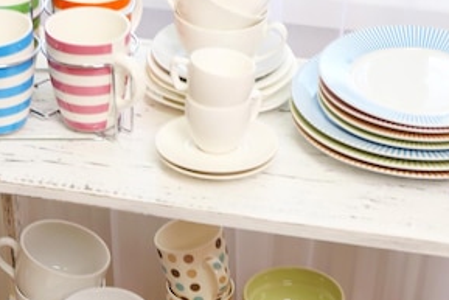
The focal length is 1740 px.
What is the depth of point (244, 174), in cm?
174.8
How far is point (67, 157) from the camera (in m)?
1.778
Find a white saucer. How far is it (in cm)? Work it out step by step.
Location: (176, 50)
Opposite edges: (151, 45), (286, 55)
Apparent size = √((286 − 151)² + (55 − 45)²) = 135 px
Real size ≈ 14.4 cm
Depth = focal length × real size / apparent size = 1740 × 14.4 / 135 = 185.6 cm
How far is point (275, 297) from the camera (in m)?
2.069
